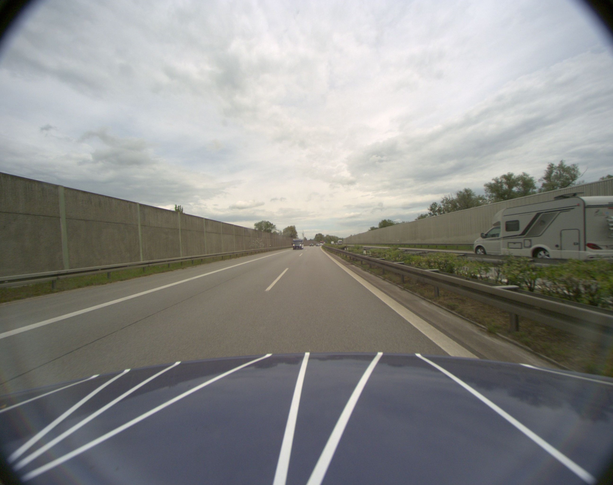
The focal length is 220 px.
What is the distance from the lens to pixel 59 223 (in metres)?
9.20

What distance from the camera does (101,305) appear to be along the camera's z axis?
615 cm

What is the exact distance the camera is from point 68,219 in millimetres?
9581

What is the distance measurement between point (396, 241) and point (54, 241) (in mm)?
46963

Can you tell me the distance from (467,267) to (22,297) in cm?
1314

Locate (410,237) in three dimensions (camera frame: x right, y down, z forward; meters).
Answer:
(18.52, -1.31, 38.77)

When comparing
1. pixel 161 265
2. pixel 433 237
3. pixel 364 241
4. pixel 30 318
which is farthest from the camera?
pixel 364 241

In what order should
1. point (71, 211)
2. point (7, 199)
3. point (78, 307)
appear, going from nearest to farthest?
1. point (78, 307)
2. point (7, 199)
3. point (71, 211)

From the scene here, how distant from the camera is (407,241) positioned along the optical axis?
4021cm

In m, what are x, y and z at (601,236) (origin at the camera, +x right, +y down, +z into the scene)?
(9.99, -0.27, 7.32)

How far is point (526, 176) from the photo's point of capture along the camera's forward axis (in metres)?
51.3

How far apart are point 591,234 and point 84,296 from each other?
17.6 meters

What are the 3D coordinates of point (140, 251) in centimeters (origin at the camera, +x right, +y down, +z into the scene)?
(-1035, 43, 1335)

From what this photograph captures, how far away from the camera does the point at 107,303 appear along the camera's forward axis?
6.45 m

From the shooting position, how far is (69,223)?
9571 millimetres

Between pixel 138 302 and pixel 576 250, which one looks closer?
pixel 138 302

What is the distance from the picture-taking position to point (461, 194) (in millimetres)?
68861

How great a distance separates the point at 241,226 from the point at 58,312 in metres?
27.3

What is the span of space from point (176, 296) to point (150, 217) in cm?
1007

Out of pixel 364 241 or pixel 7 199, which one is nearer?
pixel 7 199

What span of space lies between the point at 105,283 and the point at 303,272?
8.82 meters

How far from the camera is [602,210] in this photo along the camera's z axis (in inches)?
287

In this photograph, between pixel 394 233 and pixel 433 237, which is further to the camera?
pixel 394 233
